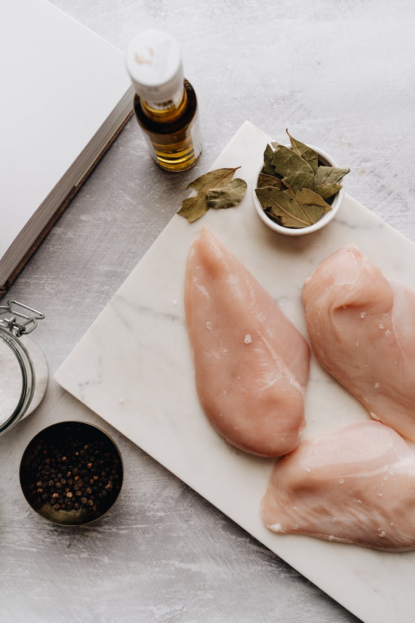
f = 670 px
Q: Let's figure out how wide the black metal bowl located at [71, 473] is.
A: About 3.3 inches
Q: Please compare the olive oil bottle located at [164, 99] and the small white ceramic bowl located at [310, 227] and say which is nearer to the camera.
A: The olive oil bottle
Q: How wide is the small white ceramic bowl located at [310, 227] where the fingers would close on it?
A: About 2.8 inches
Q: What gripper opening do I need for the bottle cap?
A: About 1.4 inches
